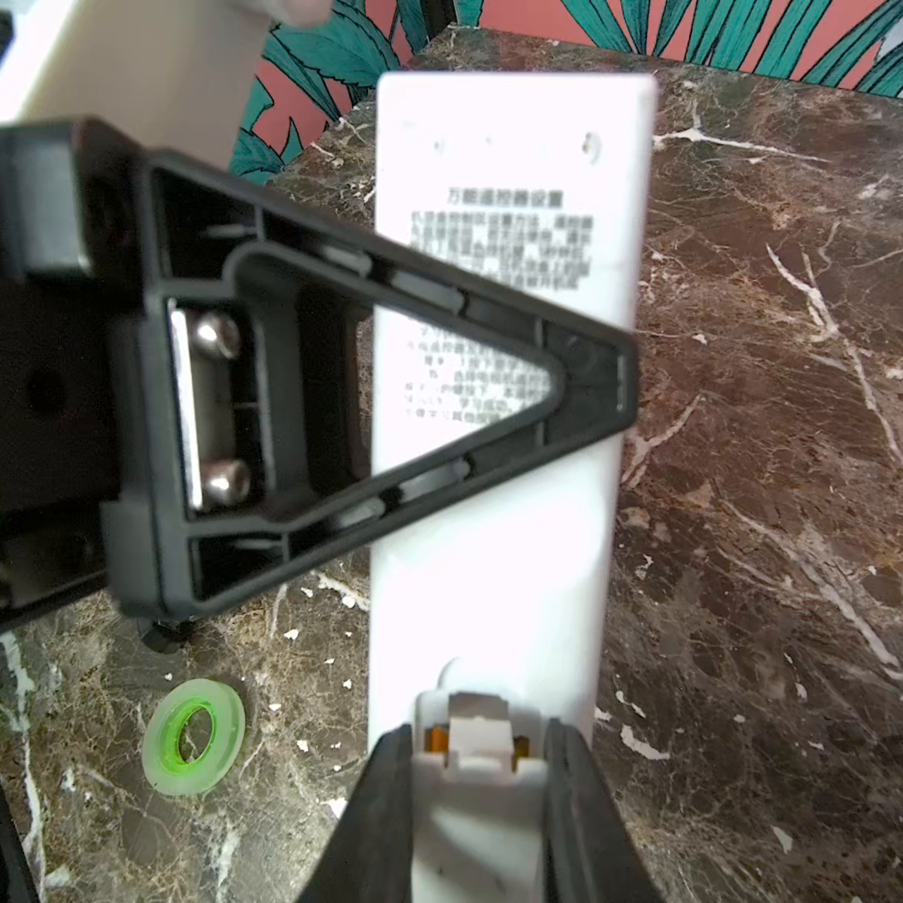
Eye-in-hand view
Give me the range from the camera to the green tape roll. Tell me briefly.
Maybe 273 mm.
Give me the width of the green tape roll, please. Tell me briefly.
Somewhere near 53 mm.
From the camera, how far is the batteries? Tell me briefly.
93 mm.
